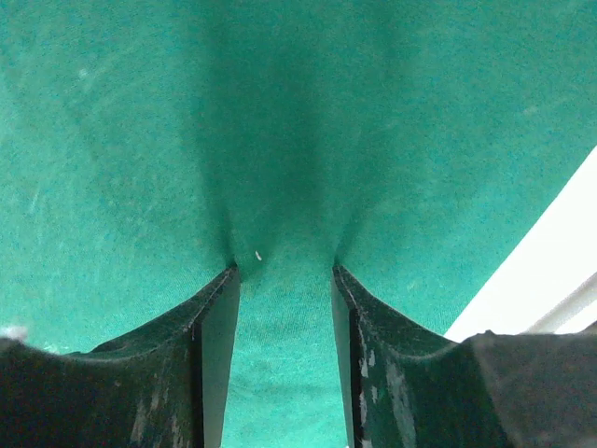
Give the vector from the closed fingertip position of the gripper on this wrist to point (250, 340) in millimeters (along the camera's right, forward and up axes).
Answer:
(-18, 21, -33)

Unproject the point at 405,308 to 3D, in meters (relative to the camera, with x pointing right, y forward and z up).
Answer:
(0.049, 0.171, -0.038)

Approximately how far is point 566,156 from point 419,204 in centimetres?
5.5

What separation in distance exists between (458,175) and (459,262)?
45 millimetres

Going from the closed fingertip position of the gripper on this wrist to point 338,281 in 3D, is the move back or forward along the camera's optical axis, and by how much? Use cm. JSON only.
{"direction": "back", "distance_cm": 2.5}

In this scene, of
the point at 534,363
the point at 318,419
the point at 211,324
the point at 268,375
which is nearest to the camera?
the point at 534,363

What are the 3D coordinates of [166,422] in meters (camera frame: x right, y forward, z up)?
(-0.024, 0.065, -0.035)

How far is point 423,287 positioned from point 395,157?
0.070 meters

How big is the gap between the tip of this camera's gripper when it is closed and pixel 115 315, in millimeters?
74

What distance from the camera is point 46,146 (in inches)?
4.21

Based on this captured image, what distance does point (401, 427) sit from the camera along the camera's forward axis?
0.057 metres

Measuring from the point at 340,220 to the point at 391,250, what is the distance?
2.8 cm

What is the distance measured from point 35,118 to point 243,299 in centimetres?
9.5

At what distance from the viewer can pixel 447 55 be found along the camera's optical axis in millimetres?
104

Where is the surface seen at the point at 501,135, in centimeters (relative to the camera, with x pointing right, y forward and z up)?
(6.7, 12.2, 3.1)

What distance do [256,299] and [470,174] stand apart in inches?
3.81

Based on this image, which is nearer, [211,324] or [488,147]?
[211,324]

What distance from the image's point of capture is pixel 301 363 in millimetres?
184

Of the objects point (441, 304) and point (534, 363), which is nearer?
point (534, 363)

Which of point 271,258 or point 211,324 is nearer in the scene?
point 211,324

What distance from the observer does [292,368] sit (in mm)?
186

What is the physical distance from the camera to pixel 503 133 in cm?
12.2

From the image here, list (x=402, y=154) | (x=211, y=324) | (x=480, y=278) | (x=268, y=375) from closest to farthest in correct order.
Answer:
1. (x=211, y=324)
2. (x=402, y=154)
3. (x=480, y=278)
4. (x=268, y=375)

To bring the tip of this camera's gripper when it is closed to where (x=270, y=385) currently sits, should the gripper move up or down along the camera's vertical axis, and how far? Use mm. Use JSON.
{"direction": "down", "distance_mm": 65}

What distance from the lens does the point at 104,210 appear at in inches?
4.79

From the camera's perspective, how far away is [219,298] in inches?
4.26

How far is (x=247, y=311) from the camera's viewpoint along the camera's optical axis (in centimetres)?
15.8
